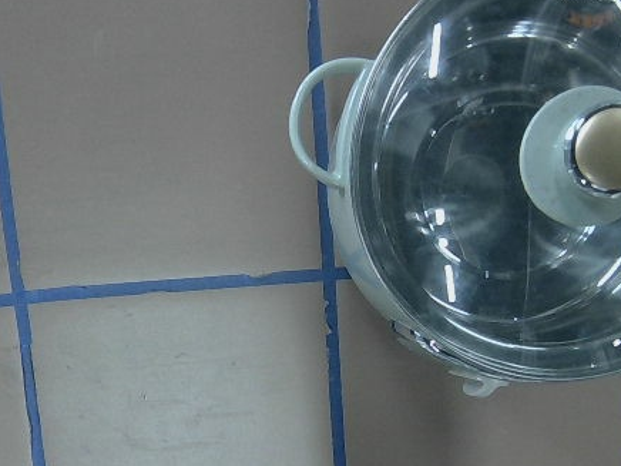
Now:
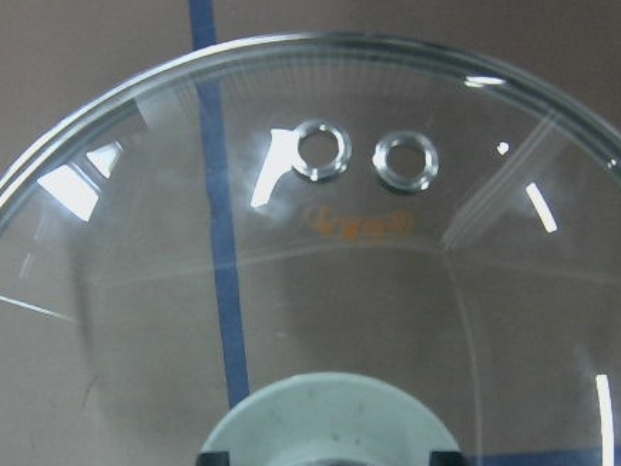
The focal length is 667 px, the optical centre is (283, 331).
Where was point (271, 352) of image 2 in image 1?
[30, 216]
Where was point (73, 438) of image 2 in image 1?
out of view
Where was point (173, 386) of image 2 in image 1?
out of view
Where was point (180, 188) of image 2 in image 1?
out of view
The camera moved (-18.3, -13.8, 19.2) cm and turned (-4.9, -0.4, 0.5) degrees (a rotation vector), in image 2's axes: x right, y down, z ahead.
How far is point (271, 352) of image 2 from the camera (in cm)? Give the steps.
Match in image 1: (30, 216)
Lens distortion: small
Without the rotation = (30, 216) rotated by (4.9, 0.4, -0.5) degrees = (29, 159)
Shift in x = 29 - 271 = -242 px
Pixels from centre = 29 - 283 = -254 px
Depth = (focal length * move right - pixels from centre * move ahead) / shift = (667 * (-18.3) - (-254) * 19.2) / (-242) = (-12206.1 - (-4876.8)) / (-242) = -7329.3 / (-242) = 30.3 cm
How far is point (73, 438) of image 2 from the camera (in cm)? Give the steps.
Match in image 1: out of view, so can't triangulate
Depth: about 31.4 cm
